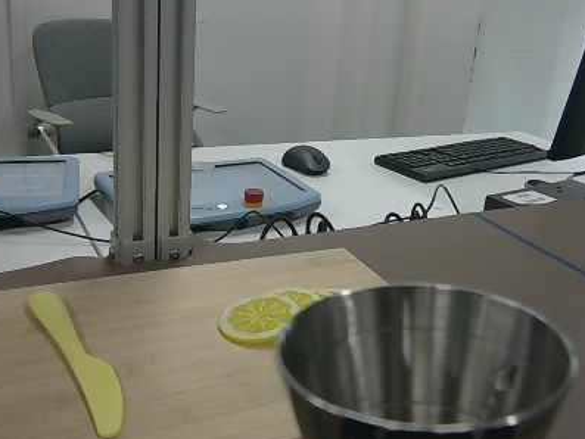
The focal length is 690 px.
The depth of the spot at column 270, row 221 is 100.4 cm.
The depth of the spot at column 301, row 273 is 60.2 cm.
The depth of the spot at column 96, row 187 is 107.2 cm.
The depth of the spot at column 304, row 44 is 280.1 cm.
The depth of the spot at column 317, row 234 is 73.0 cm.
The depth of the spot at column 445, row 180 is 131.8 cm.
